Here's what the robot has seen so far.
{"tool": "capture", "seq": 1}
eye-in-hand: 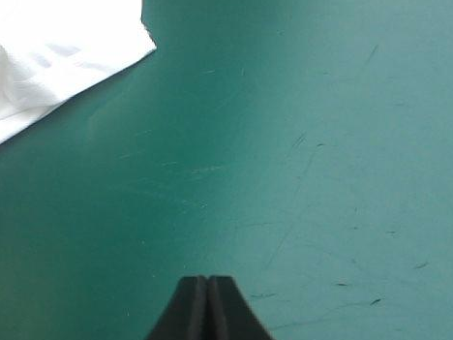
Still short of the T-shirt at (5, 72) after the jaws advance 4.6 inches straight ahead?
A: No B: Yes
B

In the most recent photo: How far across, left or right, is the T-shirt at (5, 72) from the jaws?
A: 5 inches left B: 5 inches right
A

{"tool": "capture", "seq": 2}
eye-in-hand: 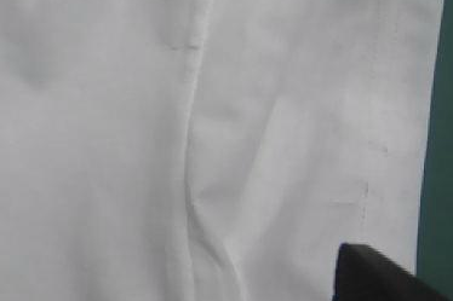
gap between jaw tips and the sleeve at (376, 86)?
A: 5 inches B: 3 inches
A

